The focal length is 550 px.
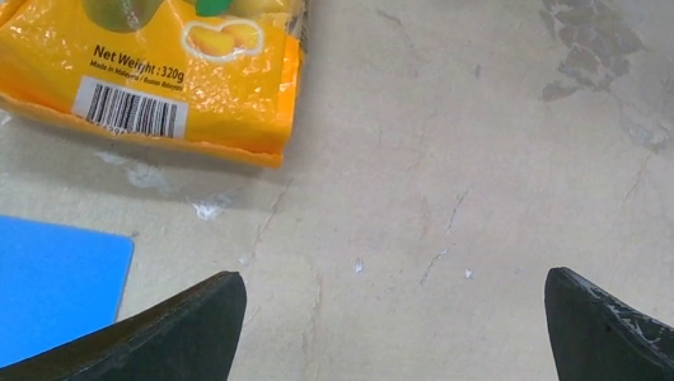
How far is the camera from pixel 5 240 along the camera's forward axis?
281mm

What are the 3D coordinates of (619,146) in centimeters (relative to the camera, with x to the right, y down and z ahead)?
(21.2, -3.3, 38.2)

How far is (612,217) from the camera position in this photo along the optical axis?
1.207 feet

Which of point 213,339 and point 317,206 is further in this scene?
point 317,206

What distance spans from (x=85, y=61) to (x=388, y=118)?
0.548ft

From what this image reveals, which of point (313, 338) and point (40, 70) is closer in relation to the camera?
point (40, 70)

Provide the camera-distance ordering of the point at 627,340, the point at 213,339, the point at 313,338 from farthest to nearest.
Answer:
the point at 313,338
the point at 213,339
the point at 627,340

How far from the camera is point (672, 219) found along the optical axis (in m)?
0.382

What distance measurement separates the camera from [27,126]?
29.3cm

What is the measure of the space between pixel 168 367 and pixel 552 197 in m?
0.310

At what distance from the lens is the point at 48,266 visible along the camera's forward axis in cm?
28.3

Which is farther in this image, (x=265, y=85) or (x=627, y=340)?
(x=265, y=85)

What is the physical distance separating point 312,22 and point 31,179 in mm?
172

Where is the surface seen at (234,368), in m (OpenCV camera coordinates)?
(-0.051, 0.092, 0.294)

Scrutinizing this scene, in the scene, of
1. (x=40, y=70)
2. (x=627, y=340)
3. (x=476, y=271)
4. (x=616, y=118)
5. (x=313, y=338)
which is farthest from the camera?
(x=616, y=118)

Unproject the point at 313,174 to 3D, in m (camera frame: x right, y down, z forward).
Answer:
(-0.012, -0.009, 0.323)

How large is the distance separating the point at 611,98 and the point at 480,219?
0.498 ft

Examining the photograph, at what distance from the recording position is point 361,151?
13.09 inches

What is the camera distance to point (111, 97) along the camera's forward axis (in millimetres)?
250

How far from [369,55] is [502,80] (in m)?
0.097

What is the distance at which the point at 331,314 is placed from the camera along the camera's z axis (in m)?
0.310

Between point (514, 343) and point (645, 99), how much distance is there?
0.222m

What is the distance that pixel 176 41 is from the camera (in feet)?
0.819
